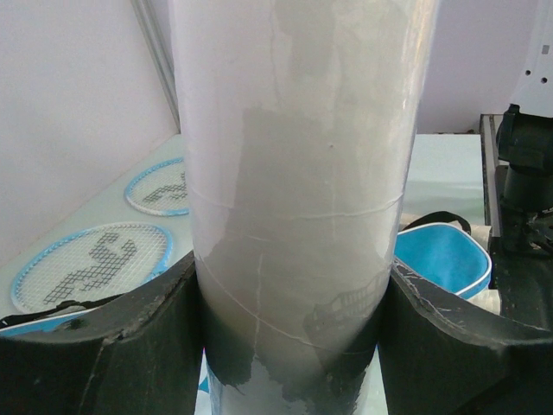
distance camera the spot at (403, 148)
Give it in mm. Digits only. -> 82
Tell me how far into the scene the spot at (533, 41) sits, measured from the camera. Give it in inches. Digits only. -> 13.8
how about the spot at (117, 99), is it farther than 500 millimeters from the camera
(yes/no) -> yes
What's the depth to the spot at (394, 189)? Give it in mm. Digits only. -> 85
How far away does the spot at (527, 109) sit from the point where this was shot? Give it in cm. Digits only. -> 37.9
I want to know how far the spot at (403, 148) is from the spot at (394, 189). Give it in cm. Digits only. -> 1.0
